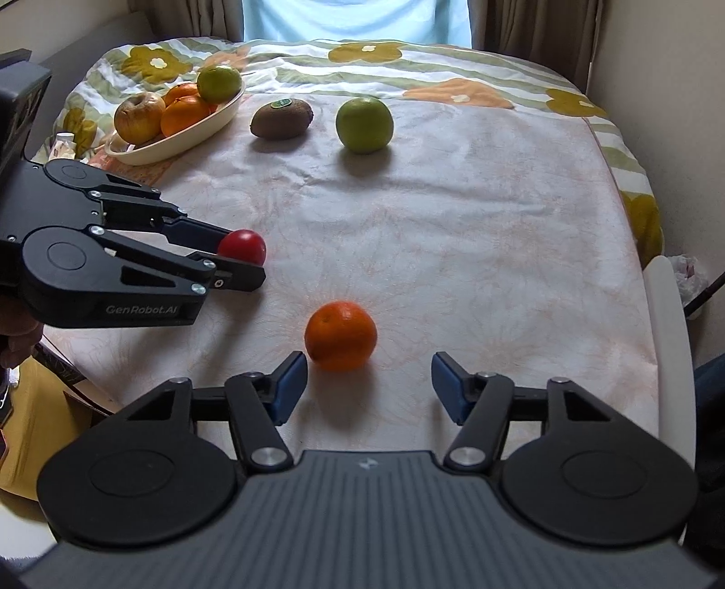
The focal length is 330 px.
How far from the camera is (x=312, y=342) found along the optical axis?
158 mm

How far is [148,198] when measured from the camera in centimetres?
18.0

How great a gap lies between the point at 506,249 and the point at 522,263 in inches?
0.62

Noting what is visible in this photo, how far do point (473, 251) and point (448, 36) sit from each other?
1.552 m

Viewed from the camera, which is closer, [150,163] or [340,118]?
[340,118]

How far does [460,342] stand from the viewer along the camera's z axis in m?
0.180

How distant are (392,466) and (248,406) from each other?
0.041m

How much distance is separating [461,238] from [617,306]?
121 mm

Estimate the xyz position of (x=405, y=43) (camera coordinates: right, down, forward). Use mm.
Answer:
(143, -844, 997)

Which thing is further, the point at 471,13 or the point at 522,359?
the point at 471,13

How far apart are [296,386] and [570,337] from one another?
0.512 feet

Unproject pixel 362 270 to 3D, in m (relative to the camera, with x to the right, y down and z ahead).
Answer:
(-0.002, -0.005, 0.213)

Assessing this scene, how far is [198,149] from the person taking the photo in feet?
1.057

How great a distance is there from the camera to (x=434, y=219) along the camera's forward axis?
23.7 centimetres

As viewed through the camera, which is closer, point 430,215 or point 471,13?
point 430,215

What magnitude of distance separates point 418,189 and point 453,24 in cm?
149.2

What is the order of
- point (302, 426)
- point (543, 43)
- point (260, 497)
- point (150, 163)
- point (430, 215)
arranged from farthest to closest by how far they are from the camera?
point (543, 43), point (150, 163), point (430, 215), point (302, 426), point (260, 497)

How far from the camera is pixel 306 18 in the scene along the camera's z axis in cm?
126.5

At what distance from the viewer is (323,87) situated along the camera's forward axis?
0.829 m

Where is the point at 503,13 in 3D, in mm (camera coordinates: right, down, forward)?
(568, -1094, 987)

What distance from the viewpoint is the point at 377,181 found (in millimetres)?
266

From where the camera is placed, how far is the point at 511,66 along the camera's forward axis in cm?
92.3

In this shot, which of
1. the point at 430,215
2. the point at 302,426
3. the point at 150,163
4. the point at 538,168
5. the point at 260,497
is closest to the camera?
the point at 260,497
